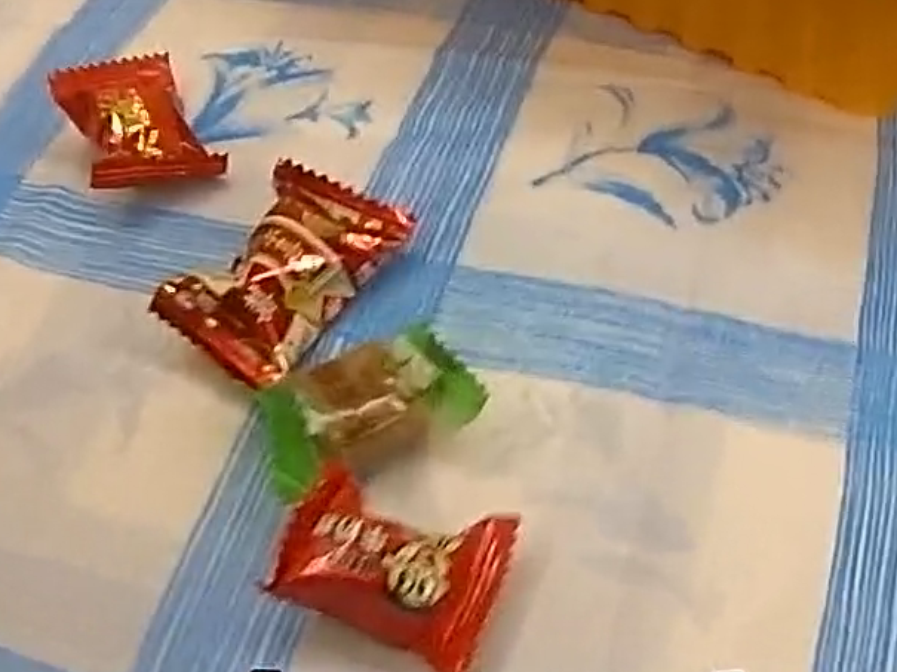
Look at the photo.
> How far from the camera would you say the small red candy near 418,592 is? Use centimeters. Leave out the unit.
18.3
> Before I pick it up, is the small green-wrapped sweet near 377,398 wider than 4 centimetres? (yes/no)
No
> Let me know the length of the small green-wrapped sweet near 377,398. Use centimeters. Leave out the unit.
3.9
